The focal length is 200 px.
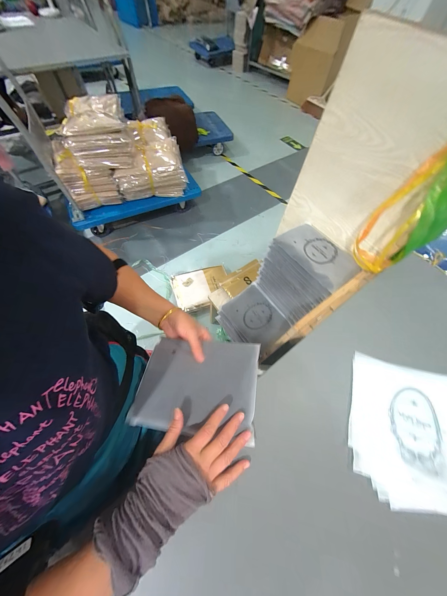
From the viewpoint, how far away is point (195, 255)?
1376 mm

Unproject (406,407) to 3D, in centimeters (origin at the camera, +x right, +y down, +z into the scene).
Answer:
(33.6, 20.2, 36.5)

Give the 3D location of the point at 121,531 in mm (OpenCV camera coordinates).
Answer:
(-118, 271, 230)

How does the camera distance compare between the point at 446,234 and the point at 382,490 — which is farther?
the point at 446,234

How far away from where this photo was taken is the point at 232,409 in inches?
13.45

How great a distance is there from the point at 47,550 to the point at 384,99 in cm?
85.5

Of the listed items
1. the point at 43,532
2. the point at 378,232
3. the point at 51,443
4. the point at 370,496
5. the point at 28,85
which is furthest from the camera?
the point at 28,85

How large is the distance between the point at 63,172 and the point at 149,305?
1112 mm

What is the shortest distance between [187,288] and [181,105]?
1.485m

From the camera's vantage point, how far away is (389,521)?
0.310m

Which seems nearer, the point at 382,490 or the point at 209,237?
the point at 382,490

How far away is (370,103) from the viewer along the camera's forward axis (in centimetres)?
38.6

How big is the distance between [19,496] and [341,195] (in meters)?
0.766

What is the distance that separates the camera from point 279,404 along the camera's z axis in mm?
515

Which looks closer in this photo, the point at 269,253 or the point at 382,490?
the point at 382,490

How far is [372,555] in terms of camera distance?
0.294 m

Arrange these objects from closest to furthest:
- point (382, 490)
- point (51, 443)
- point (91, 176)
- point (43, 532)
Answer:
1. point (51, 443)
2. point (43, 532)
3. point (382, 490)
4. point (91, 176)

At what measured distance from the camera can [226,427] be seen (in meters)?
0.315

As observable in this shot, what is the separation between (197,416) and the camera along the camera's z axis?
34.1cm

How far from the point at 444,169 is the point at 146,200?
1340 millimetres

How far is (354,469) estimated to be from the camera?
31.3 centimetres

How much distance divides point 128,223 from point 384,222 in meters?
1.448

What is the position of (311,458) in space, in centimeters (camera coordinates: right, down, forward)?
(18.5, 34.0, 42.0)
